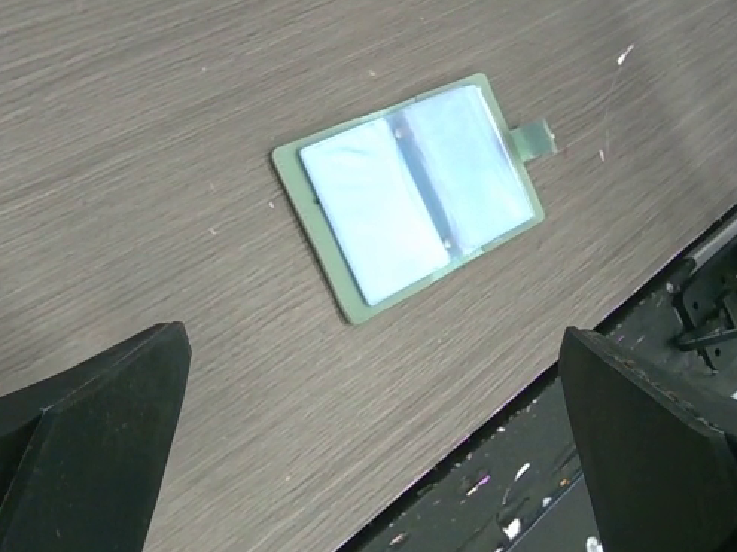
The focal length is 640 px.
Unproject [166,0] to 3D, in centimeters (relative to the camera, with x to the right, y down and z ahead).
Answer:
(-10.4, -14.2, 32.8)

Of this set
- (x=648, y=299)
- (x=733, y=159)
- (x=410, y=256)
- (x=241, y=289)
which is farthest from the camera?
(x=733, y=159)

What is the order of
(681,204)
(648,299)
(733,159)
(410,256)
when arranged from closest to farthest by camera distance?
(410,256) → (648,299) → (681,204) → (733,159)

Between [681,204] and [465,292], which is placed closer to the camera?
[465,292]

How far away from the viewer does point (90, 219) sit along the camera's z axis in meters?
0.301

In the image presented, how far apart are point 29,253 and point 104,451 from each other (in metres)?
0.215

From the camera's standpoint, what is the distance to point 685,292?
1.528 feet

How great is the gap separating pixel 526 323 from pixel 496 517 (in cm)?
11.8

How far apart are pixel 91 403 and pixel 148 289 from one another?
0.713 feet

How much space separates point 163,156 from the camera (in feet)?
1.045

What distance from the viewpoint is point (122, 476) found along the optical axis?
114 mm

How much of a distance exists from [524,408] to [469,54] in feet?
0.752

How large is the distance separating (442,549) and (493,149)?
0.239m

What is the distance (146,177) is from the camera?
0.314 m

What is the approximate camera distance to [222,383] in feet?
1.049

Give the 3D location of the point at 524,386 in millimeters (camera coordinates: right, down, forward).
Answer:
(98, 69, 402)

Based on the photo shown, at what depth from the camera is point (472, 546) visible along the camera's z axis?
0.372 m

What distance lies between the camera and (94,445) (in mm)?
103

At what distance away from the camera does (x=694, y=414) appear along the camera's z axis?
9.0cm

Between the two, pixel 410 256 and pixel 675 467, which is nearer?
pixel 675 467

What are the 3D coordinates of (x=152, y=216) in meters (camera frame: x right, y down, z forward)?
(-0.105, -0.029, 0.314)

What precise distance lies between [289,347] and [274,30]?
0.174 m

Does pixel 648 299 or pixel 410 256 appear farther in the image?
pixel 648 299
